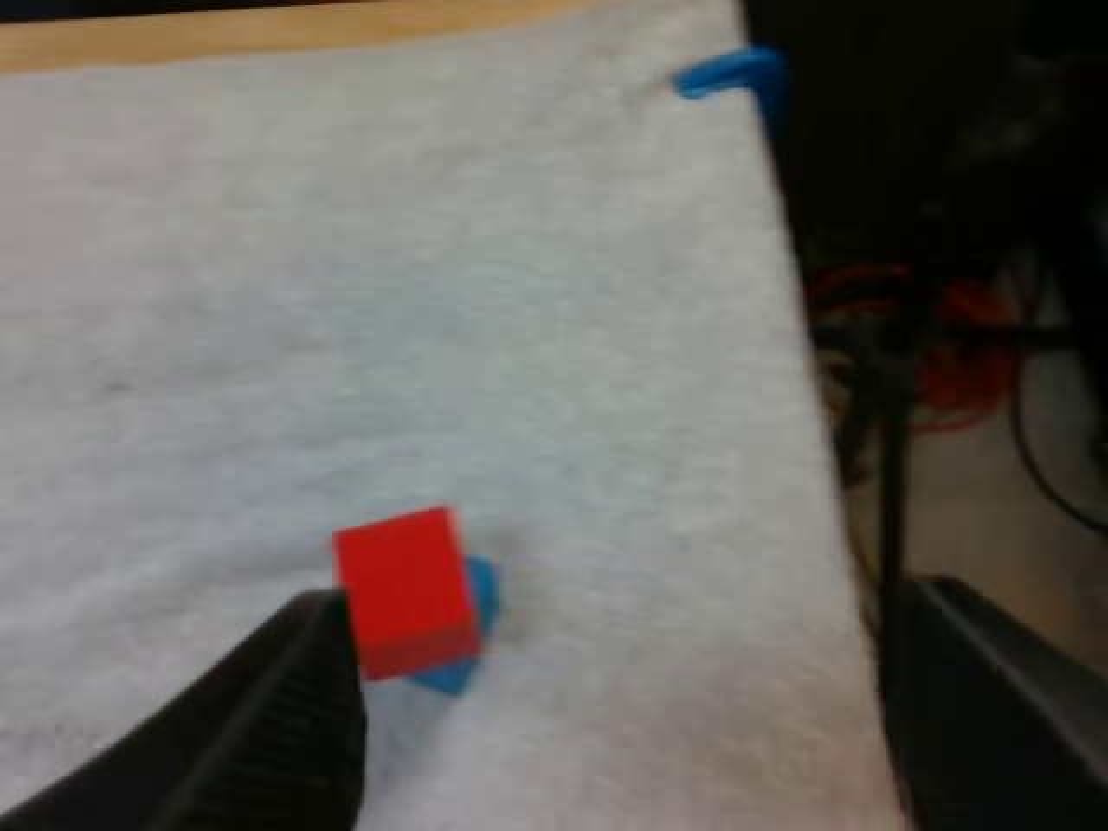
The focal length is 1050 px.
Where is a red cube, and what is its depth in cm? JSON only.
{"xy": [402, 566], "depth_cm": 33.2}
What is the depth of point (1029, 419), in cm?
131.6
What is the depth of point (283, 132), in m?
0.53
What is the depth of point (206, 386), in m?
0.45
